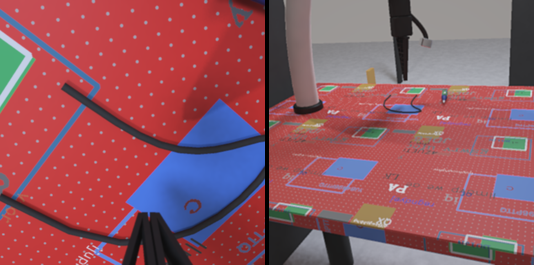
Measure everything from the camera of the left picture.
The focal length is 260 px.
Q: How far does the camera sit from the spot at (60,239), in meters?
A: 0.184 m
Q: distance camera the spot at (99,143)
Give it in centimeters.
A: 16.1 cm
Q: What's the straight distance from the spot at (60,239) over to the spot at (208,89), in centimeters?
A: 14.6 cm
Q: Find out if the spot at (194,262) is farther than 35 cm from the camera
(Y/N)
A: N
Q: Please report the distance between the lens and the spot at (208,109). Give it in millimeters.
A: 161 mm
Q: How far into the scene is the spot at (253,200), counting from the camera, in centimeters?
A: 19.0 cm
